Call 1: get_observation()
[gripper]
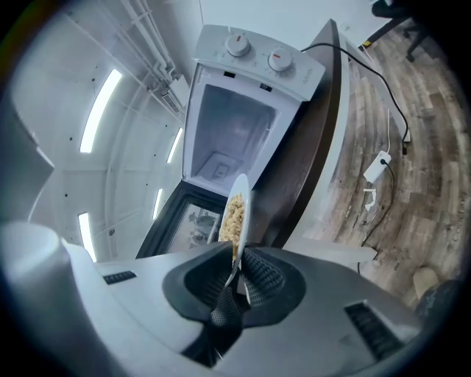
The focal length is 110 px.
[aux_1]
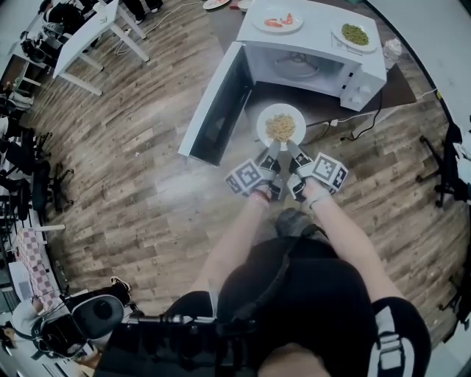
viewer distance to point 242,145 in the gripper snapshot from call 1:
52.7 cm
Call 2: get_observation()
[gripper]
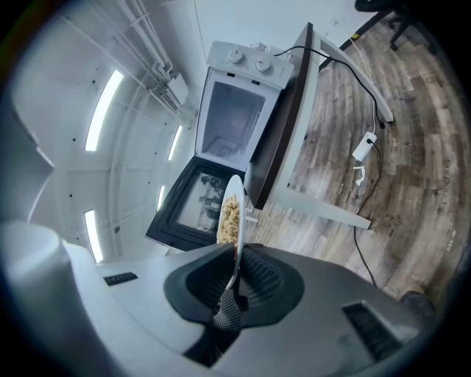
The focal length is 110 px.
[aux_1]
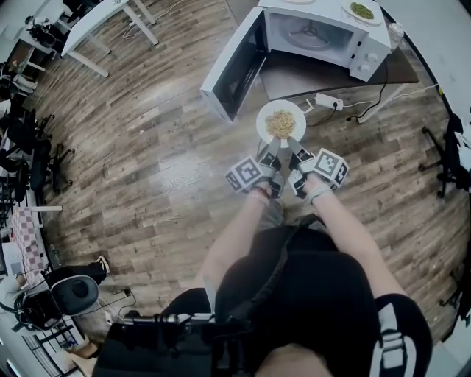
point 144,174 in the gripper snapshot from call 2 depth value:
298.2 cm
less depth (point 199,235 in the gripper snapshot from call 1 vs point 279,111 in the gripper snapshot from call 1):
point 279,111 in the gripper snapshot from call 1
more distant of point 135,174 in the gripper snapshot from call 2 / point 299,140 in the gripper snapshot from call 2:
point 135,174 in the gripper snapshot from call 2
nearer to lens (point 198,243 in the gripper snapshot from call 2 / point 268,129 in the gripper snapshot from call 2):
point 198,243 in the gripper snapshot from call 2
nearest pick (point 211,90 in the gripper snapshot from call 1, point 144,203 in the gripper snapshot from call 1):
point 211,90 in the gripper snapshot from call 1
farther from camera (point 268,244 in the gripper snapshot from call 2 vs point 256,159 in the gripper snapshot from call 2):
point 268,244 in the gripper snapshot from call 2
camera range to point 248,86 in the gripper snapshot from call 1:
17.9 cm
